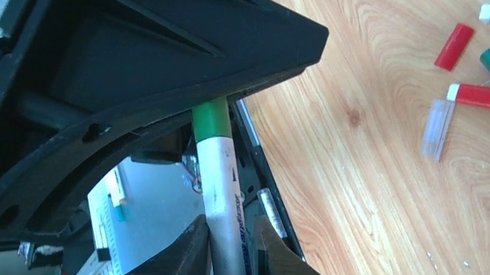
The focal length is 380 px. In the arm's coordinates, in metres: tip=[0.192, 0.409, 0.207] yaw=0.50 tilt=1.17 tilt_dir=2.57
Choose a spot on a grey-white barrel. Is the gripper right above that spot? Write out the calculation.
Grey-white barrel: pixel (223, 193)
Spot straight below the gripper: (233, 223)
Error right in the picture ~ 0.017 m (measured parallel to the ground, though from here the point appears left of the landing spot)
Error up in the picture ~ 0.011 m
Picture right, in the arm's axes = (cos(yaw), sin(yaw)) = (cos(0.50), sin(0.50)) = (0.878, 0.479)
Picture up, in the arm's axes = (-sin(yaw), cos(yaw)) = (-0.479, 0.878)
Move = error right * picture right + error up * picture up = 0.017 * (0.878, 0.479) + 0.011 * (-0.479, 0.878) = (0.010, 0.018) m
Goal = tip + move = (0.192, 0.409) + (0.010, 0.018) = (0.202, 0.427) m
Distance to move = sqrt(0.010**2 + 0.018**2) = 0.021 m
Lined up (within 0.02 m)? 0.021 >= 0.02, so no
